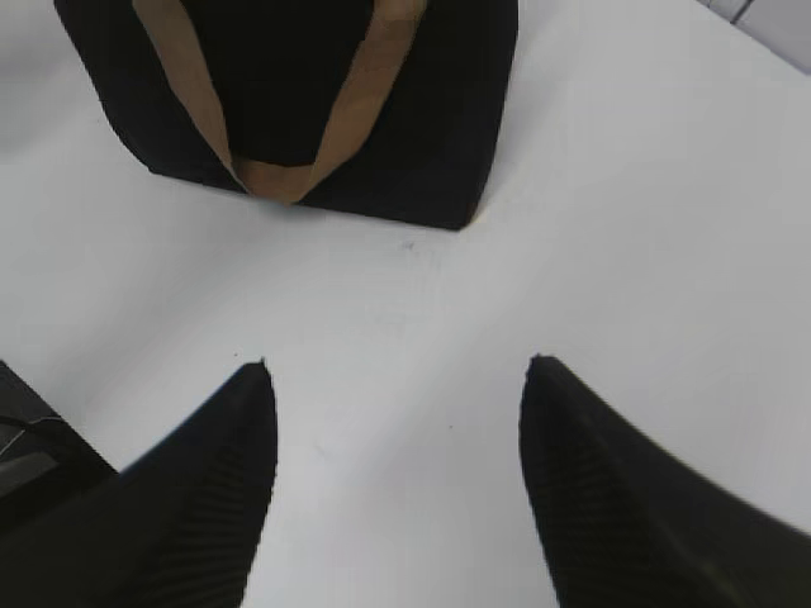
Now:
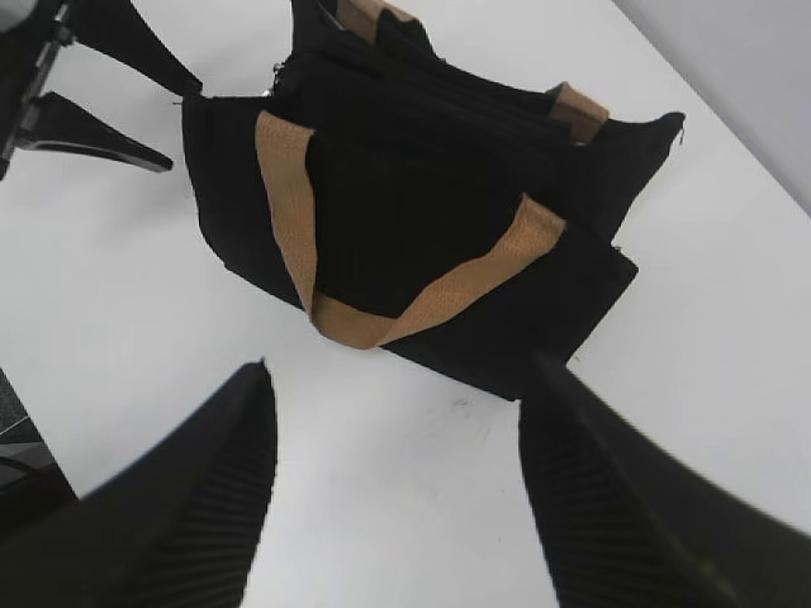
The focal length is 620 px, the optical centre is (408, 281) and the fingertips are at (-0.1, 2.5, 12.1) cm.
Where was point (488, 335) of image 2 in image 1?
[407, 149]
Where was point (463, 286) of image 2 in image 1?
[368, 90]
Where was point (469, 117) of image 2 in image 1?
out of view
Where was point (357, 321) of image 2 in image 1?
[283, 178]
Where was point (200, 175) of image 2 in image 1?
[86, 44]
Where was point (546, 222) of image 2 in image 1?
out of view
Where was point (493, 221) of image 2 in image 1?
out of view
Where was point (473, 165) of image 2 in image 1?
out of view
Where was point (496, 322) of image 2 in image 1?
[409, 129]
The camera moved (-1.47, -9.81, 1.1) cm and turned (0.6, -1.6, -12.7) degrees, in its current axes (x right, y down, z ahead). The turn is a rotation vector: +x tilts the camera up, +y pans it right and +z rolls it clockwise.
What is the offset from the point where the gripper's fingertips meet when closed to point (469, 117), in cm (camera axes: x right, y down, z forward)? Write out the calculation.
Same point in image 1: out of view, so can't triangulate
Depth by eye ~ 29.0 cm
Right of the camera = (x - centre x) * depth / focal length = (469 - 408) * 29.0 / 620 = 2.9 cm
Down from the camera = (y - centre y) * depth / focal length = (117 - 281) * 29.0 / 620 = -7.7 cm
Offset = (right, down, depth) - fingertips = (2.9, -7.7, 29.0) - (-0.1, 2.5, 12.1) = (3.0, -10.2, 16.9) cm
If I closed now, would that point be between the fingertips? no
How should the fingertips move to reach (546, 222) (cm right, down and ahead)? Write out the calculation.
Same point in image 1: out of view, so can't triangulate
Depth by eye ~ 27.7 cm
Right of the camera = (x - centre x) * depth / focal length = (546 - 408) * 27.7 / 620 = 6.2 cm
Down from the camera = (y - centre y) * depth / focal length = (222 - 281) * 27.7 / 620 = -2.6 cm
Offset = (right, down, depth) - fingertips = (6.2, -2.6, 27.7) - (-0.1, 2.5, 12.1) = (6.3, -5.1, 15.6) cm
If I closed now, would that point be between the fingertips? no
